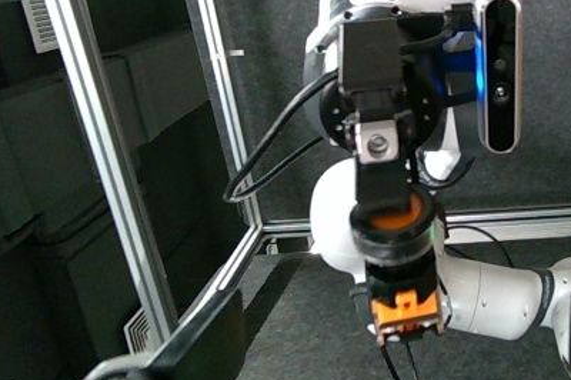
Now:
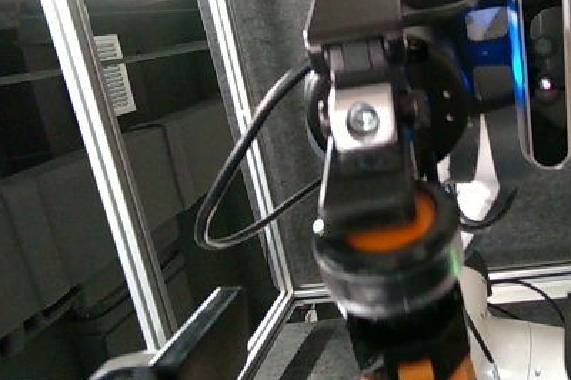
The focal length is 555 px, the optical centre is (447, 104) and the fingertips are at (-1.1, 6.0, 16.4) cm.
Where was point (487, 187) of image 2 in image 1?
[450, 155]
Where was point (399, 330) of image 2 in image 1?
[397, 273]
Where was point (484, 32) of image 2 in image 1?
[455, 45]
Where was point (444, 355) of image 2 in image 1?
[423, 287]
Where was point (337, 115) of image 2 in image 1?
[362, 140]
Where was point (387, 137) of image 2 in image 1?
[393, 156]
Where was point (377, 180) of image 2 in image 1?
[388, 186]
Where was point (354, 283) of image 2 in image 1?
[374, 247]
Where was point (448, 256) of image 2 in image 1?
[429, 232]
